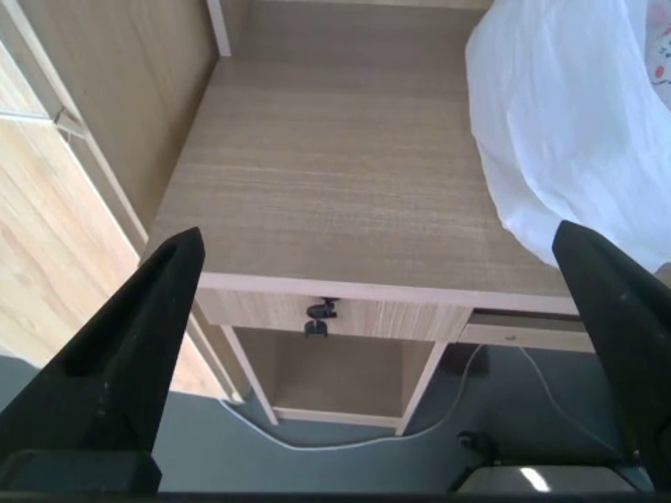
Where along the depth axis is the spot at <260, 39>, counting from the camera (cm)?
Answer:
about 61.5 centimeters
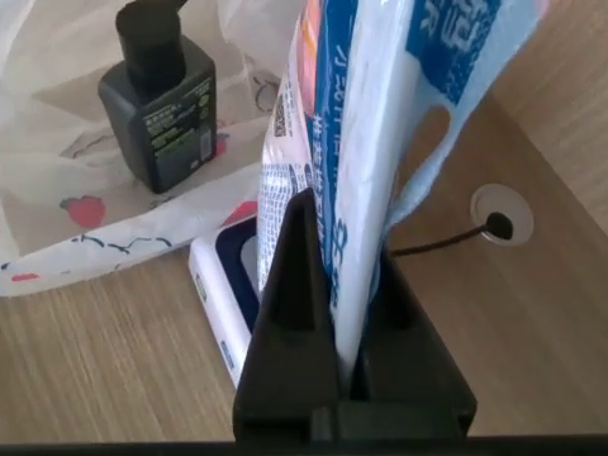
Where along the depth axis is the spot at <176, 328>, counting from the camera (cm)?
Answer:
about 27.6 centimeters
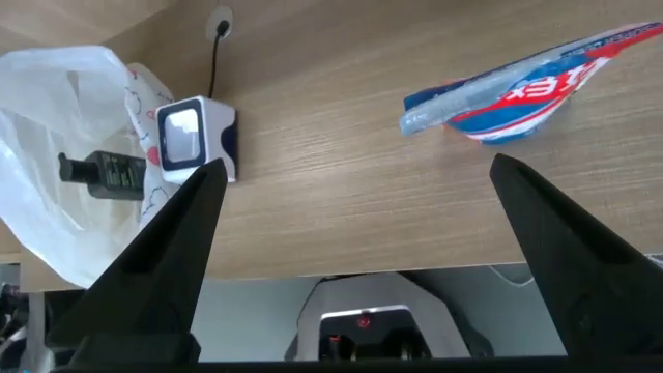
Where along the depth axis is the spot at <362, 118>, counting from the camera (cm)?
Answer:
about 42.4 centimeters
